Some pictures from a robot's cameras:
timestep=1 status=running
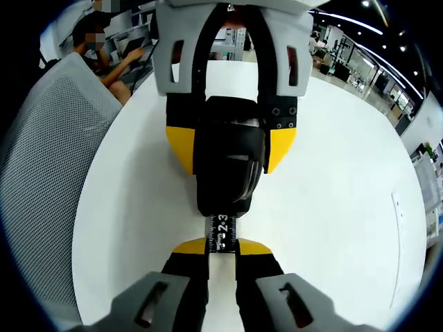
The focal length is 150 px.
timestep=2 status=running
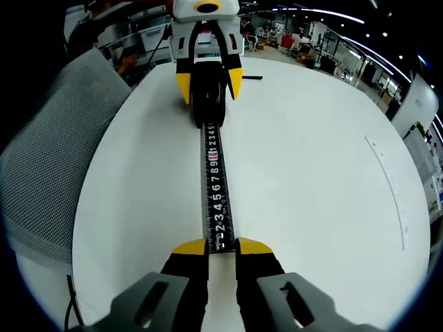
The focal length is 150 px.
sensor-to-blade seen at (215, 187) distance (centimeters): 14.3
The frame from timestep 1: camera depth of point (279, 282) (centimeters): 4.6
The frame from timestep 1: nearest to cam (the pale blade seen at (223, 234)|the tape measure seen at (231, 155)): tape measure
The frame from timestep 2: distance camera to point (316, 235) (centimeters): 11.9
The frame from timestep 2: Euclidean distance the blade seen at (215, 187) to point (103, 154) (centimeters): 19.6
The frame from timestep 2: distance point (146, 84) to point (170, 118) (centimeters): 21.1
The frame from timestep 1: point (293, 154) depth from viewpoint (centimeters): 17.4
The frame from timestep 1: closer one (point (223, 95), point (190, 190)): point (190, 190)
